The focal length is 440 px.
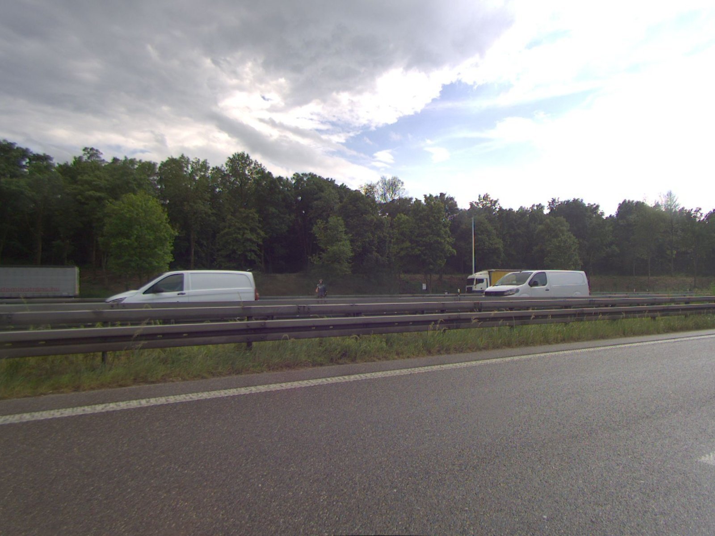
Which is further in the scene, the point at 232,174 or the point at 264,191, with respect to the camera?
the point at 232,174

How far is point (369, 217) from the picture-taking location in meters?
61.2

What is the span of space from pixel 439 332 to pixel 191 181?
75245 mm

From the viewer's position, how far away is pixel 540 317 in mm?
10073

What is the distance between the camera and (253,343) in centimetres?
734

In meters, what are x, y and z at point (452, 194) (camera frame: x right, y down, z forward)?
(16.92, -12.50, 77.50)

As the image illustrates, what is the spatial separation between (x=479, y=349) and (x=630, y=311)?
609 cm

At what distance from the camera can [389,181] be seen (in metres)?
74.7

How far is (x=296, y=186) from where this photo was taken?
71317 millimetres

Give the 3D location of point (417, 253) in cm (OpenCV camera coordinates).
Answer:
(614, -141, 4468)

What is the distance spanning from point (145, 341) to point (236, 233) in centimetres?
5680

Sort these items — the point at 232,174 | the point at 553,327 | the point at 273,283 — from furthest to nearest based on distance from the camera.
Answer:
the point at 232,174, the point at 273,283, the point at 553,327

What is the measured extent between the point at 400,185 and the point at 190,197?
32639 millimetres

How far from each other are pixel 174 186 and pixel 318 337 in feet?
208

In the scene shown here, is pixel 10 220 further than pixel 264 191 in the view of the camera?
Yes

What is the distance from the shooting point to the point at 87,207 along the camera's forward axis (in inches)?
2192

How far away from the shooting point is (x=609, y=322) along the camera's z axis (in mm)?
10979

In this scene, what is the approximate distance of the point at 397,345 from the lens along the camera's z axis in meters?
8.01

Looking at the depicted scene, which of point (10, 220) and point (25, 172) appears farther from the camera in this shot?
point (10, 220)

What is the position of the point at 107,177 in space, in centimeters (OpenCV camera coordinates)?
(-3032, -1060, 5547)

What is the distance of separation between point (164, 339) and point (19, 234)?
8908cm

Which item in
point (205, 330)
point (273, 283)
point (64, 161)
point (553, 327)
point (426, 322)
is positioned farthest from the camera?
point (64, 161)

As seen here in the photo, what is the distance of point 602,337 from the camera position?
9.97m
